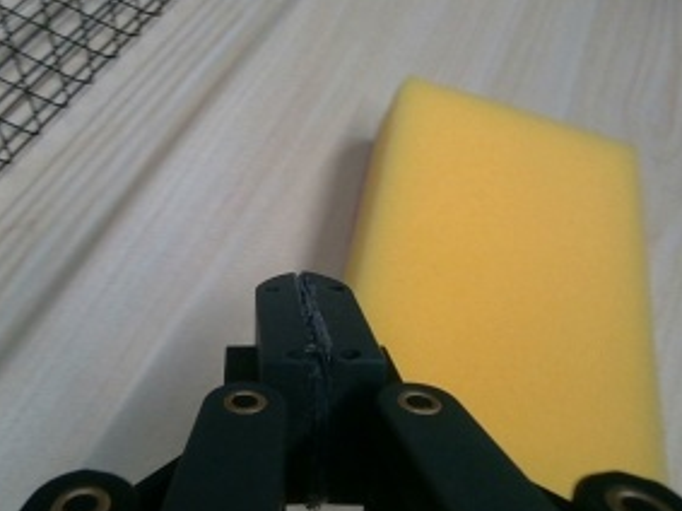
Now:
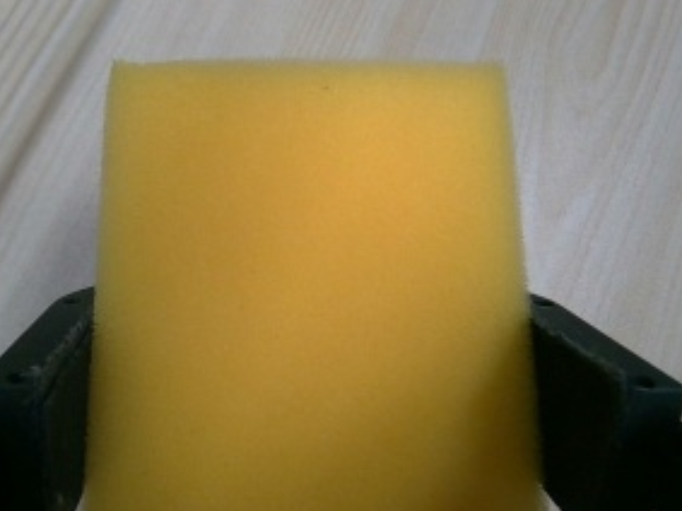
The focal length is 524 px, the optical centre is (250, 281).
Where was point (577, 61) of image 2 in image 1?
[649, 122]
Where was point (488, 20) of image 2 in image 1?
[571, 84]
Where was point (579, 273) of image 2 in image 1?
out of view
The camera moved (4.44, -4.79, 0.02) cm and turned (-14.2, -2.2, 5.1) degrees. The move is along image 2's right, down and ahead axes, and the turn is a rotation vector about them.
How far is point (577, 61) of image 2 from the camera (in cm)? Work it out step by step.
Same point in image 1: (649, 122)
Lens distortion: small
Without the rotation = (649, 122) rotated by (14.2, 2.2, -5.1) degrees = (712, -87)
Shift in y = -87 - 61 = -148 px
Pixels from centre = -87 - 281 = -368 px
Depth = (focal length * move down - pixels from centre * move ahead) / shift = (524 * (-4.79) - (-368) * 0.02) / (-148) = (-2509.96 - (-7.36)) / (-148) = -2502.6 / (-148) = 16.9 cm
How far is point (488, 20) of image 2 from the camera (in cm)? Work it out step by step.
Same point in image 1: (571, 84)
Lens distortion: small
Without the rotation = (571, 84) rotated by (14.2, 2.2, -5.1) degrees = (622, -128)
Shift in y = -128 - 20 = -148 px
Pixels from centre = -128 - 281 = -409 px
Depth = (focal length * move down - pixels from centre * move ahead) / shift = (524 * (-4.79) - (-409) * 0.02) / (-148) = (-2509.96 - (-8.18)) / (-148) = -2501.78 / (-148) = 16.9 cm
